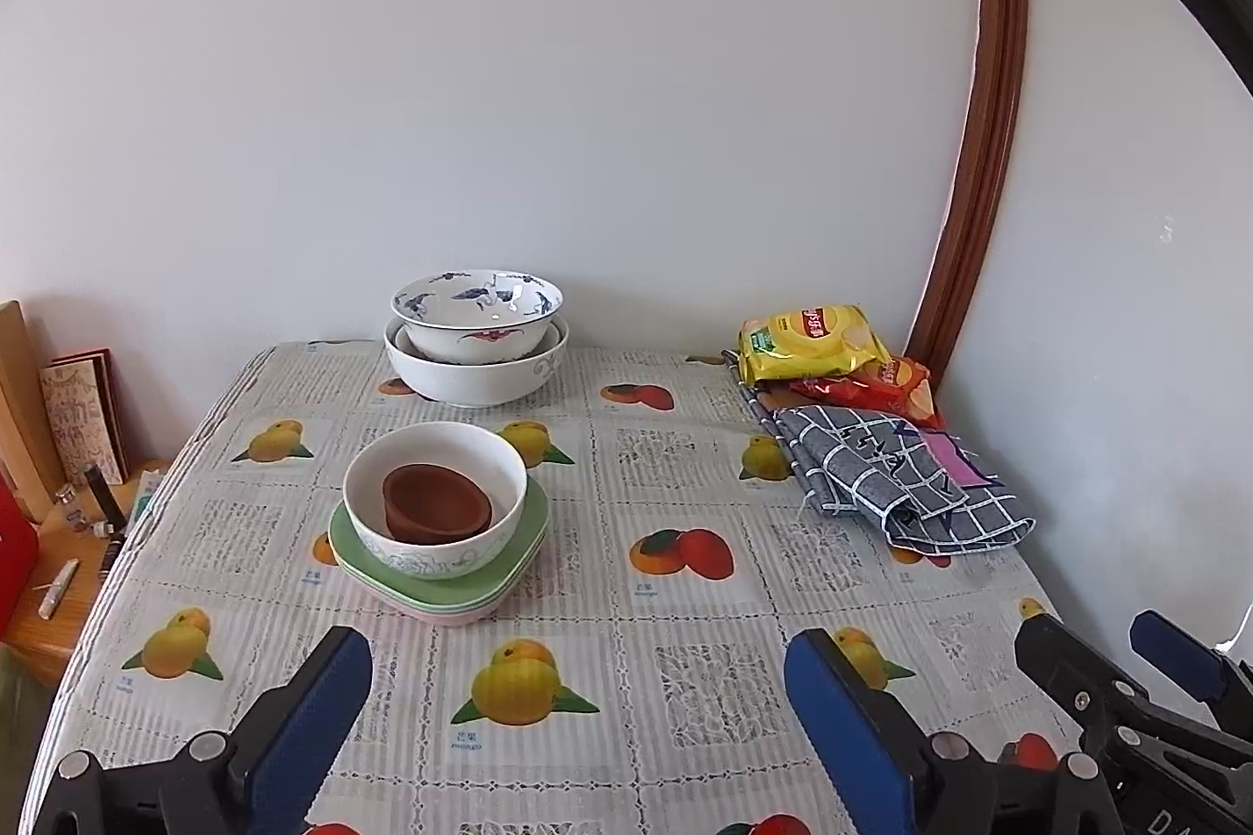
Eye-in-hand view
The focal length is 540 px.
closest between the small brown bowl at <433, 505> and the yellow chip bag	The small brown bowl.
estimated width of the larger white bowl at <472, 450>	12.0cm.
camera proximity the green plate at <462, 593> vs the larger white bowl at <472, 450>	The green plate.
